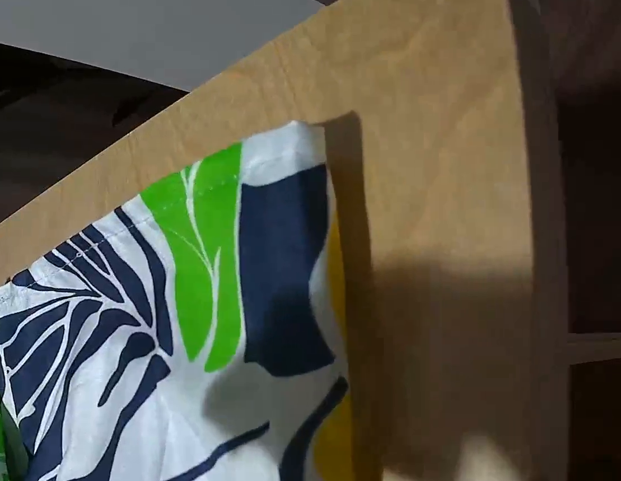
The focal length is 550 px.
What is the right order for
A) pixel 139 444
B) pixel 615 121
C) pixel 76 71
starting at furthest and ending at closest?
pixel 76 71, pixel 615 121, pixel 139 444

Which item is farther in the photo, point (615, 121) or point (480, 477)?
point (615, 121)

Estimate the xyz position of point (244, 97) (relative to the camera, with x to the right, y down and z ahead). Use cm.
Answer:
(-1.8, -4.1, 16.1)

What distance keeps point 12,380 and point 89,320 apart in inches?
3.21

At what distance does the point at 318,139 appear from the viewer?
0.397ft

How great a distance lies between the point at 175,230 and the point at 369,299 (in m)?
0.062

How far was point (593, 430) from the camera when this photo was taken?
30.65 inches

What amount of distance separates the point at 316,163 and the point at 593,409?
818 mm

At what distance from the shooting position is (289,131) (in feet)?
0.393

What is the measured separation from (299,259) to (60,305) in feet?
0.498

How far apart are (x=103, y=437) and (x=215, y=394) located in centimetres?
8.3

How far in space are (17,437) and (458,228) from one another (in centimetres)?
25.2

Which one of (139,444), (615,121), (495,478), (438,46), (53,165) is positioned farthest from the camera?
(53,165)

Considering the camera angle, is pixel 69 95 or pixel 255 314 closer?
pixel 255 314

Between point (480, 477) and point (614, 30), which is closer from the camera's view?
point (480, 477)

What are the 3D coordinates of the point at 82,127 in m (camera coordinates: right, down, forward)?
(-0.500, -0.269, 1.203)

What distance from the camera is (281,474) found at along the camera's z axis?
0.374 ft

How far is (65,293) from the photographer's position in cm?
22.0

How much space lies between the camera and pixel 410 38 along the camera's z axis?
0.411 ft

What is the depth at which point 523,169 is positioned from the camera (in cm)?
10.6

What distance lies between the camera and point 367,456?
0.393ft

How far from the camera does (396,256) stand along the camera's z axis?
122mm

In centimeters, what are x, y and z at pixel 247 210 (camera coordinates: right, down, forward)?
(-1.3, -0.7, 12.5)
